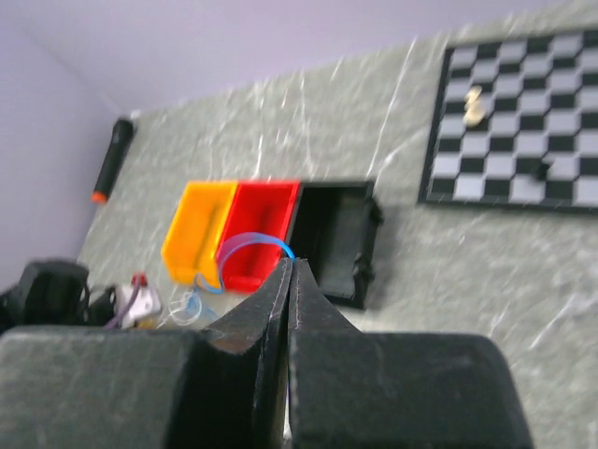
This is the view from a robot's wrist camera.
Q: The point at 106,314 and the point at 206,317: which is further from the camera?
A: point at 206,317
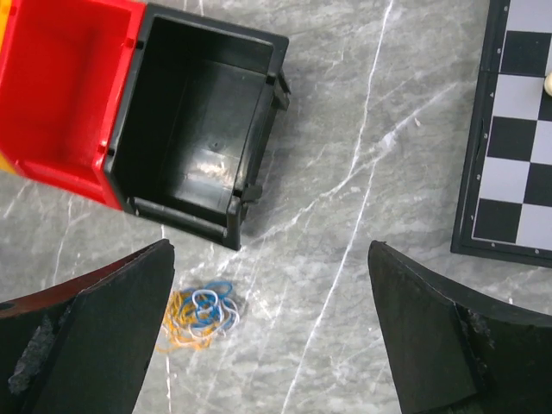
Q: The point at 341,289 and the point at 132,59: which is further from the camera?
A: point at 341,289
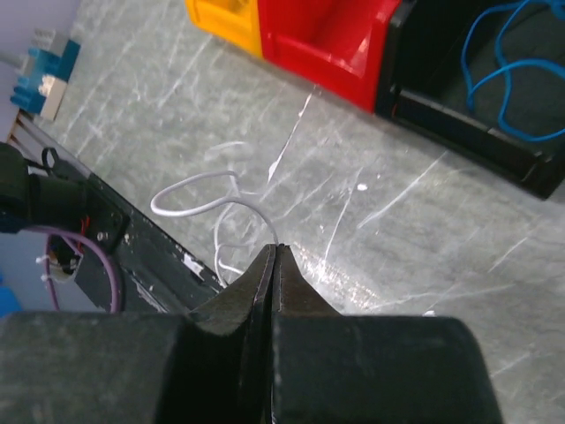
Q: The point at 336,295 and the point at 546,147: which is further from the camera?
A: point at 336,295
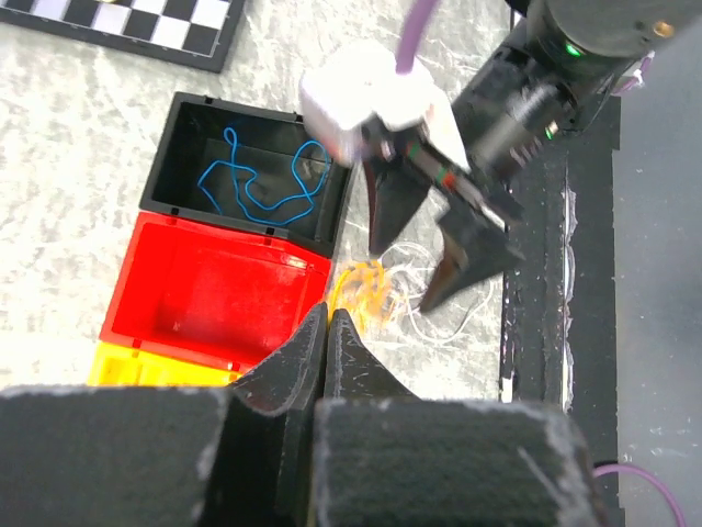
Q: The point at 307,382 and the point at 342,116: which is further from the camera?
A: point at 342,116
